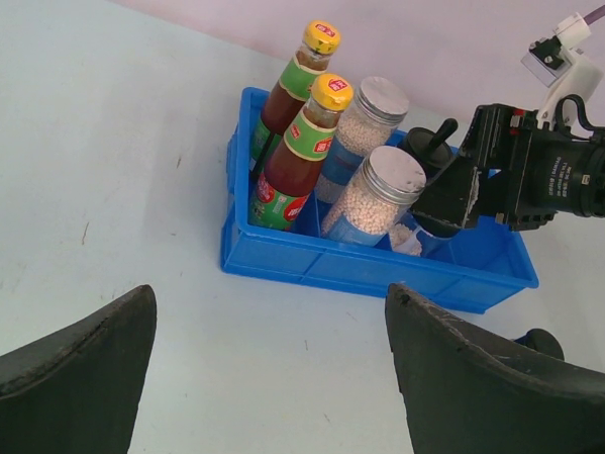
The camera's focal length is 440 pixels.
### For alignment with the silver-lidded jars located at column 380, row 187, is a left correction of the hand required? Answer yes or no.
no

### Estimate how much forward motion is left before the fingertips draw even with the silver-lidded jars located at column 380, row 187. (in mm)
190 millimetres.

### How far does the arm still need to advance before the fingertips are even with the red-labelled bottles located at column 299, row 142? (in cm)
22.1 centimetres in the pointing direction.

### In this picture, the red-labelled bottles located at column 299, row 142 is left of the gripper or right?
right

